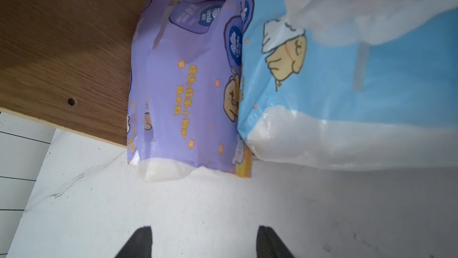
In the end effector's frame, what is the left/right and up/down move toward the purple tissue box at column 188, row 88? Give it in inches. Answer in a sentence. In the gripper frame, pointing the fingers straight at the purple tissue box at column 188, row 88 calls for a shift of 0.5 in left and 1.6 in up.
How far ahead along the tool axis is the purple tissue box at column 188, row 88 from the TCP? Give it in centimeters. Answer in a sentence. Measured along the approach axis, the fingertips are short of the purple tissue box at column 188, row 88 by 7.4 cm.
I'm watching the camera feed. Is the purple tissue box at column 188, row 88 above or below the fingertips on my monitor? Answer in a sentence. The purple tissue box at column 188, row 88 appears above the fingertips in the picture.
